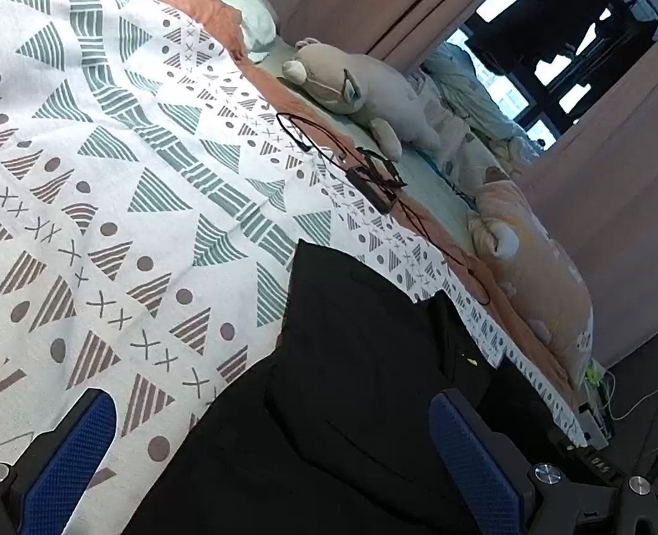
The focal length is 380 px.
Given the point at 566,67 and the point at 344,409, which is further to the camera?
the point at 566,67

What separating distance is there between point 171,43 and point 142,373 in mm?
527

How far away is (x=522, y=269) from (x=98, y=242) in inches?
40.50

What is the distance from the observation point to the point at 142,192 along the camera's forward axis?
339mm

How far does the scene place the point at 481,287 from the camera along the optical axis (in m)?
0.880

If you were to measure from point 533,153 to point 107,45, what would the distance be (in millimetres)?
1811

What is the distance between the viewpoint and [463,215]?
1.248m

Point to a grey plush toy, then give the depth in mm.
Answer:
[361,91], 942 mm

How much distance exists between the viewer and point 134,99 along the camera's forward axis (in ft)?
1.336

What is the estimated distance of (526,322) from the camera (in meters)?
1.017

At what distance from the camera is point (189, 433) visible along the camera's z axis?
20.9 cm

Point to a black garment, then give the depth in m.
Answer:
[329, 409], 0.308 m

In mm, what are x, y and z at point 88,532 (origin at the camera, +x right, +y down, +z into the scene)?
(-122, 143, 135)

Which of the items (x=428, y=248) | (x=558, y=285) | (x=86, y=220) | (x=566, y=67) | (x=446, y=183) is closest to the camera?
(x=86, y=220)

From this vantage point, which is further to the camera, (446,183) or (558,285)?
(446,183)

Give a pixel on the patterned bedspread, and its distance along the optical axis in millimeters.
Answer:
[18, 191], 230 millimeters

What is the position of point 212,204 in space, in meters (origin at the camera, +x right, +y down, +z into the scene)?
(-0.126, -0.070, 0.398)

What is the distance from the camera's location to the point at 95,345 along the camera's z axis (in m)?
0.215

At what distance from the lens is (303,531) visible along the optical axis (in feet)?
0.724

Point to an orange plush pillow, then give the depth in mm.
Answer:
(535, 259), 998 mm

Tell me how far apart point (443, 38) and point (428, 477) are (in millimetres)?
1424
